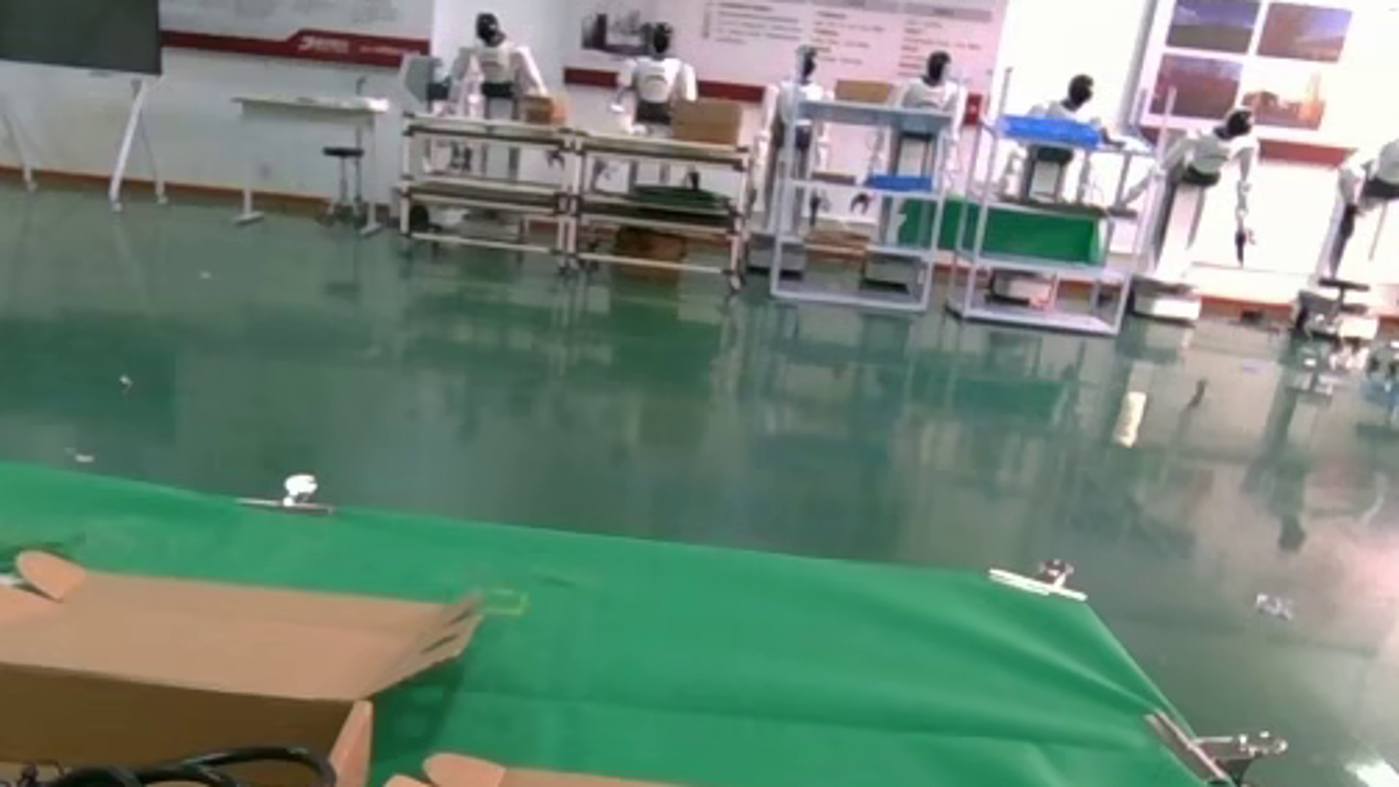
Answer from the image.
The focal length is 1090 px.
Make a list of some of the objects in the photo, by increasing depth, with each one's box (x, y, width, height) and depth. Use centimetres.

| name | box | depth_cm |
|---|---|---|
| metal rack | [948, 75, 209, 261] | 565.5 |
| white humanoid robot | [1118, 108, 142, 215] | 580.4 |
| white humanoid robot | [451, 11, 94, 170] | 603.4 |
| metal rack | [570, 133, 184, 159] | 607.3 |
| metal rack | [768, 95, 189, 219] | 619.2 |
| metal rack | [398, 117, 183, 142] | 621.3 |
| white desk | [234, 95, 155, 130] | 622.0 |

